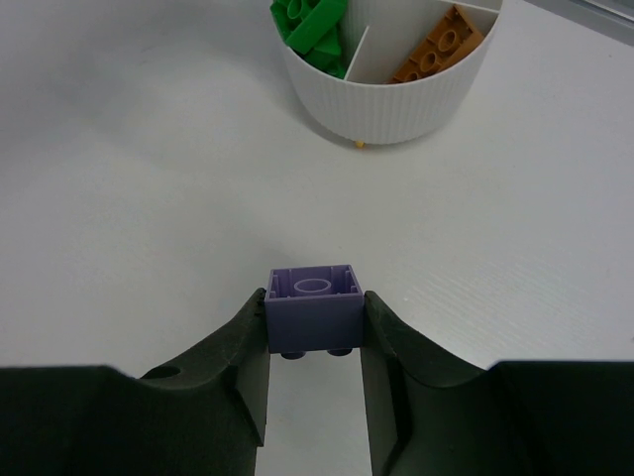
Question: Depth to the surface at 21,29, please.
[A] 40cm
[B] 25cm
[C] 62cm
[D] 16cm
Answer: A

Question: Depth to the surface at 393,411, please.
[A] 70cm
[B] 16cm
[C] 8cm
[D] 34cm
Answer: C

Question: Depth to the surface at 571,249, please.
[A] 28cm
[B] 18cm
[C] 12cm
Answer: A

Question: Depth to the surface at 450,313, please.
[A] 93cm
[B] 28cm
[C] 62cm
[D] 42cm
Answer: B

Question: Depth to the surface at 378,442, please.
[A] 6cm
[B] 10cm
[C] 3cm
[D] 4cm
Answer: B

